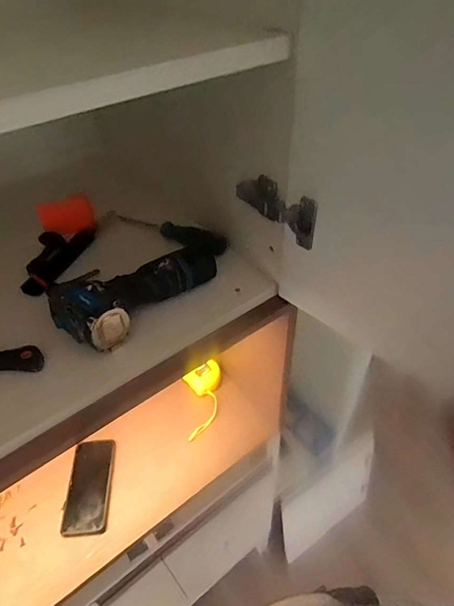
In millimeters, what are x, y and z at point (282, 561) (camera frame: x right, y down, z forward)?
(225, 1048, 1598)

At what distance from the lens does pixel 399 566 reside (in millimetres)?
1686

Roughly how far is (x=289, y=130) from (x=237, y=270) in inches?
8.20

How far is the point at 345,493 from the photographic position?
1.627m

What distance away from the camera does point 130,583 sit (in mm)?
822

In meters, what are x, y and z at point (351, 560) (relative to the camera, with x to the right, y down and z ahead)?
(0.539, 1.114, 1.702)

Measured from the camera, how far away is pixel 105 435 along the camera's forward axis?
2.634 ft

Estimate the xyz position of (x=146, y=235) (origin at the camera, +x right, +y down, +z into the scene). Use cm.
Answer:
(-12.5, -10.5, 61.6)

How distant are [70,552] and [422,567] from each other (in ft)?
5.356

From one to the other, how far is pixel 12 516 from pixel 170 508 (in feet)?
0.946

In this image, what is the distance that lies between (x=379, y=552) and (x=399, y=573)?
4.85 inches

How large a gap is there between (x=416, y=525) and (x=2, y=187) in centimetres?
199.4

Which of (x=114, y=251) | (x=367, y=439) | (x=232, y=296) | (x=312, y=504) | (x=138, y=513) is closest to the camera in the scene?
(x=232, y=296)

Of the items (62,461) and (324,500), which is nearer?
(62,461)

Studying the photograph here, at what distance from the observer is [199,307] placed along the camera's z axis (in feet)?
1.710

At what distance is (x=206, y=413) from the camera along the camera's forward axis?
842 mm

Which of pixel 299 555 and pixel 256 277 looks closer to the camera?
pixel 256 277

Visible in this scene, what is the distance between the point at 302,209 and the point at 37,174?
42.4 cm

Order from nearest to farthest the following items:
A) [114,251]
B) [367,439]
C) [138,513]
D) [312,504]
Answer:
[114,251] < [138,513] < [367,439] < [312,504]

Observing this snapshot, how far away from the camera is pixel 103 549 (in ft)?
2.214

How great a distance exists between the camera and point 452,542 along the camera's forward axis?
5.535ft

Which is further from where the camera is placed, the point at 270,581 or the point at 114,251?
the point at 270,581

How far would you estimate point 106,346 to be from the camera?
1.479 feet
